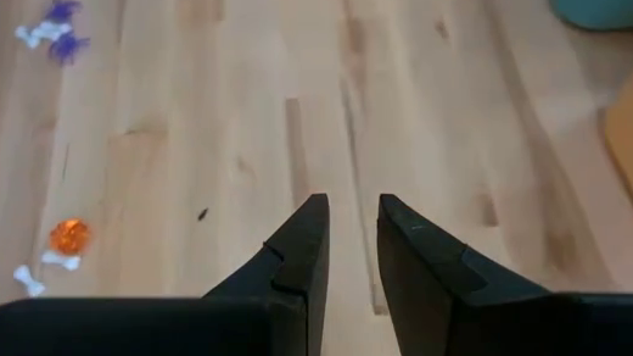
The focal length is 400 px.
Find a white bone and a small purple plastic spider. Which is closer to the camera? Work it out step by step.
White bone: at (34, 287), depth: about 25.6 cm
Small purple plastic spider: at (63, 49), depth: about 32.5 cm
Compare the depths: 25.6 < 32.5
Closer: white bone
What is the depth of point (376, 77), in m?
0.30
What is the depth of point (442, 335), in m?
0.07
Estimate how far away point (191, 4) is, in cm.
33.4
